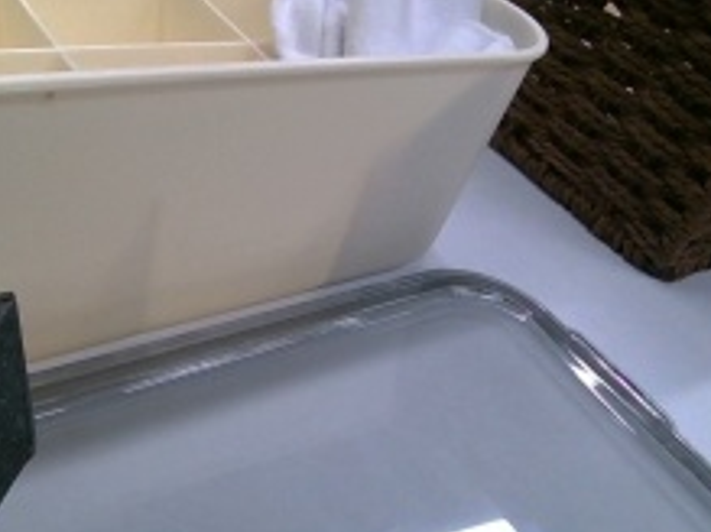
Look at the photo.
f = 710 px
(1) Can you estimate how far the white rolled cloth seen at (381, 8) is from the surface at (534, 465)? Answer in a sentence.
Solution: I'd say 126 mm.
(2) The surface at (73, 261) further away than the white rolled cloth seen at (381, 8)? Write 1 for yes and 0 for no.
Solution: 0
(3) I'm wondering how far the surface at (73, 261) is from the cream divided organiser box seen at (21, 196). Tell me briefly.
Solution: About 22 mm, straight-line.
